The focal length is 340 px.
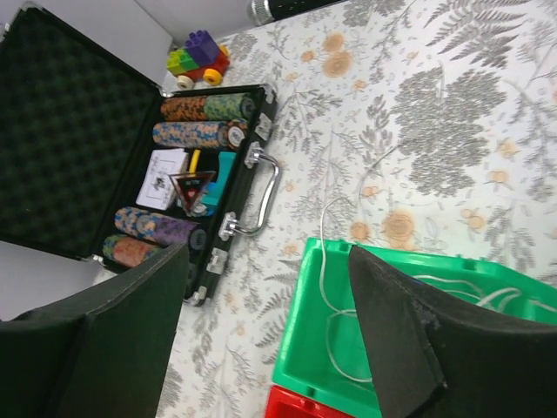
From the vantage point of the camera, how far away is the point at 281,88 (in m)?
0.485

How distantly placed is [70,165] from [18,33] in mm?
173

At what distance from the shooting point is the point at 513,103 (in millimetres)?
322

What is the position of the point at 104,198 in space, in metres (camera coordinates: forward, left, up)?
(0.520, 0.255, 0.020)

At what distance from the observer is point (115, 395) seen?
81mm

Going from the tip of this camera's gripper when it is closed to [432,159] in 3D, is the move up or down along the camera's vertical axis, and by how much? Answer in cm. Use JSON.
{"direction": "up", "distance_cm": 7.1}

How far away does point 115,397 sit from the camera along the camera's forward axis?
0.267 ft

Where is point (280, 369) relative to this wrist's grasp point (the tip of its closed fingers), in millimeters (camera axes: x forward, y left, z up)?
(116, -8, -105)

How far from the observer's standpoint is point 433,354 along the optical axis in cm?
7.2

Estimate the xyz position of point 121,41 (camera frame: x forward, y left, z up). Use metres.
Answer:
(0.596, 0.265, 0.301)

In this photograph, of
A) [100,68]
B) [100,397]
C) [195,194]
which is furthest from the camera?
[100,68]

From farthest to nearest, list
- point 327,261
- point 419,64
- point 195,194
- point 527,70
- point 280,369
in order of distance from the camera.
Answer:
point 195,194 → point 419,64 → point 527,70 → point 327,261 → point 280,369

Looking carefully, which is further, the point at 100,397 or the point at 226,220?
the point at 226,220

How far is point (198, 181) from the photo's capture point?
0.457 metres

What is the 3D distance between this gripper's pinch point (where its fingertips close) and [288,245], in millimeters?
246

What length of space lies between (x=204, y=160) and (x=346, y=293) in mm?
271

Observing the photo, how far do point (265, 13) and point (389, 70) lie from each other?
25.5 cm

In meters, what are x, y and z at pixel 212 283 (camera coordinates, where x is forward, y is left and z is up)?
(0.409, 0.070, -0.085)

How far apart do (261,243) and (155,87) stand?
13.03 inches

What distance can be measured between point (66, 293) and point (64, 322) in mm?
556

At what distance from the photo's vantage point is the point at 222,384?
1.232 ft

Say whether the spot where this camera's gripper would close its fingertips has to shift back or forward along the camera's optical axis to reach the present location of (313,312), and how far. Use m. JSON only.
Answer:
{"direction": "forward", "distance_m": 0.140}

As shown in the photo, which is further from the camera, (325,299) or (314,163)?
(314,163)

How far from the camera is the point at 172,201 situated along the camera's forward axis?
0.489 metres

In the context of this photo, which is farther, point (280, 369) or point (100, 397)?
point (280, 369)

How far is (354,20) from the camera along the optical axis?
45.9cm

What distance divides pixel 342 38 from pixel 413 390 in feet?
1.550
